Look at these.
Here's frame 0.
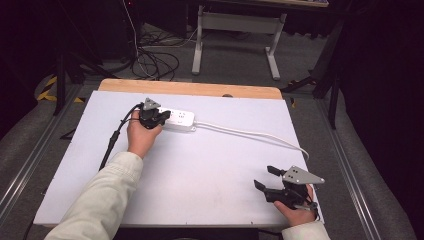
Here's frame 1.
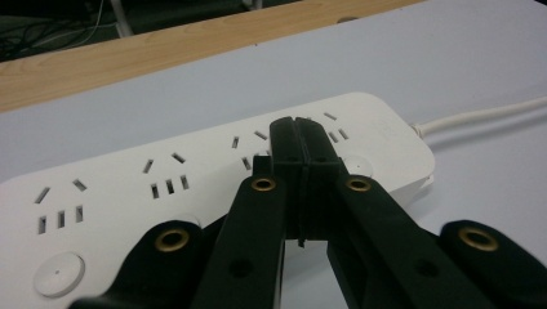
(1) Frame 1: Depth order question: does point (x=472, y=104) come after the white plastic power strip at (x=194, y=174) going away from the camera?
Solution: Yes.
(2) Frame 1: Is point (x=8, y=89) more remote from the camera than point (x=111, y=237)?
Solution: Yes.
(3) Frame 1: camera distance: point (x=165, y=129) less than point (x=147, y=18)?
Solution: Yes.
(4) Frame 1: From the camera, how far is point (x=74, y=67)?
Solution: The camera is 249 mm from point (x=74, y=67).
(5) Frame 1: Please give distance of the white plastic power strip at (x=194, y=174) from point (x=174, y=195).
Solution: I get 13 mm.
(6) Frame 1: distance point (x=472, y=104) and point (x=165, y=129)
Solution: Estimated: 247 mm.
